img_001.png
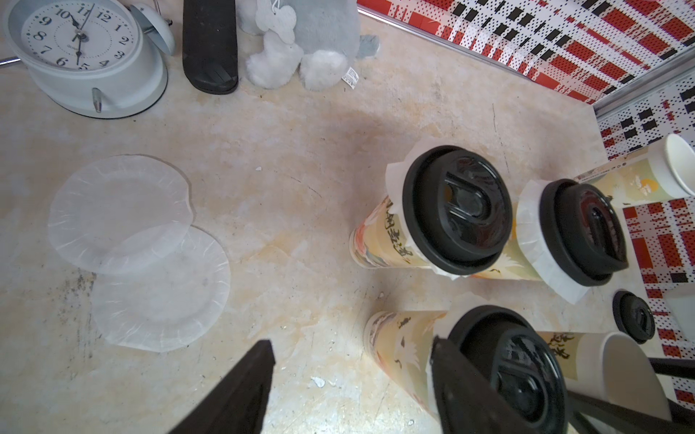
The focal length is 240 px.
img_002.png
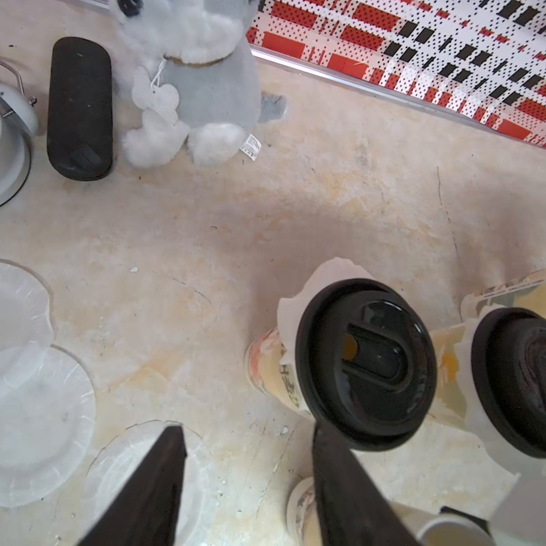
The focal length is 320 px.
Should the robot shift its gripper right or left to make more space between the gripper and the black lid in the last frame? left
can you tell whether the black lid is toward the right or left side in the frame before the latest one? right
